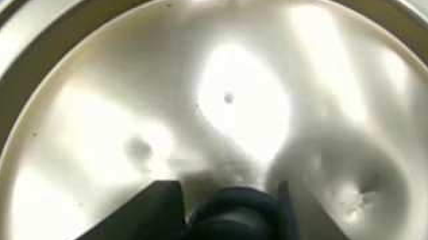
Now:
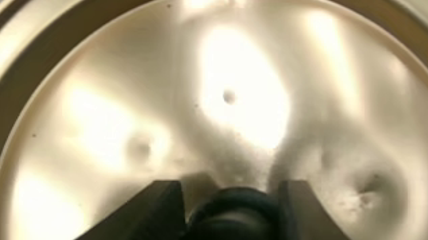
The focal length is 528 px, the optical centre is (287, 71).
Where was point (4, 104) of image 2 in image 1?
moved
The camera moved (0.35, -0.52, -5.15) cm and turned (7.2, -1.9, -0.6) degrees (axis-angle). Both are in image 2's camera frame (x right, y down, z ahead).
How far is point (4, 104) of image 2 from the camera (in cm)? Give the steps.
Match in image 1: it moved, so can't triangulate
Depth by eye ≈ 14.4 cm
